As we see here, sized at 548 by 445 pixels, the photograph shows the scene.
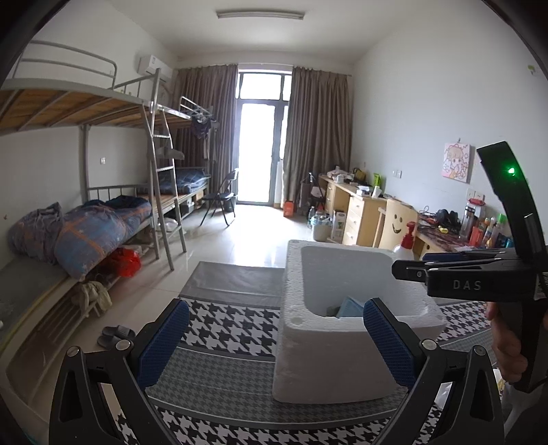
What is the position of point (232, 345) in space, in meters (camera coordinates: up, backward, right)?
(-0.172, -0.305, -0.070)

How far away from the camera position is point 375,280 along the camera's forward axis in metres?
0.303

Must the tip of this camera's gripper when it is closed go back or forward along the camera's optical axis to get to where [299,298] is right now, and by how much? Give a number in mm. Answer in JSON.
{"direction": "forward", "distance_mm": 57}

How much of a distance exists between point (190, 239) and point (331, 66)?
148.74 inches

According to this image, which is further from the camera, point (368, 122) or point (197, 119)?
point (368, 122)

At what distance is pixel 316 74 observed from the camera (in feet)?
9.462

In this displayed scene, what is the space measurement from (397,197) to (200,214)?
9.149ft

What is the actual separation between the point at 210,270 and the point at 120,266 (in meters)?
1.394

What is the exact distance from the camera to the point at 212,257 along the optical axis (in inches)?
80.13

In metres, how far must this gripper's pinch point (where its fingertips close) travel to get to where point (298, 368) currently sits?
0.102

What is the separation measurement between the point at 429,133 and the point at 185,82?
3918 mm

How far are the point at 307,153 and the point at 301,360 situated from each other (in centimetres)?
368.3

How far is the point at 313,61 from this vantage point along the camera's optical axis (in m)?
2.787

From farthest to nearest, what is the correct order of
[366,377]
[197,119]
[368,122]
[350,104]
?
1. [350,104]
2. [368,122]
3. [197,119]
4. [366,377]

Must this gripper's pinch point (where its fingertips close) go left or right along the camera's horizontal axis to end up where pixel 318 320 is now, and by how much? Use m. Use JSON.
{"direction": "right", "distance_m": 0.036}

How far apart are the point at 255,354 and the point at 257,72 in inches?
166.31

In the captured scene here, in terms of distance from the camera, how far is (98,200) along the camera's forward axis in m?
1.581

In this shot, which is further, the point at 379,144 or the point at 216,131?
the point at 216,131

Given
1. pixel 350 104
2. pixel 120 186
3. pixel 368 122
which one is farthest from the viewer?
pixel 350 104

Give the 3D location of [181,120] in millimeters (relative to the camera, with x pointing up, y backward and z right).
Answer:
(1498, -2182, -1203)

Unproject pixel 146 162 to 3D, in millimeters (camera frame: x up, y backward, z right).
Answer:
(1247, -2807, -2113)

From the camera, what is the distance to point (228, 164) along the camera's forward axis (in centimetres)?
347.3

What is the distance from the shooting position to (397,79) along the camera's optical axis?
1666 millimetres

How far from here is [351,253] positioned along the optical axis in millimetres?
297

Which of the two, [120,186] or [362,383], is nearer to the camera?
[362,383]

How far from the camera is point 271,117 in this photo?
132.80 inches

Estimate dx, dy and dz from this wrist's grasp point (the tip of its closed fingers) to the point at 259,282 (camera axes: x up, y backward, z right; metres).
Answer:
(-0.066, -0.348, -0.036)
